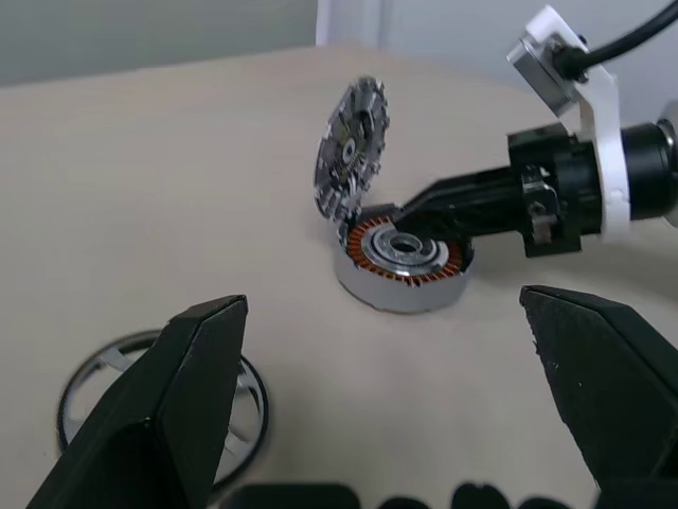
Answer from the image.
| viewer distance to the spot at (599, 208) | 197 millimetres |
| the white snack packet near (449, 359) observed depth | No white snack packet in view |
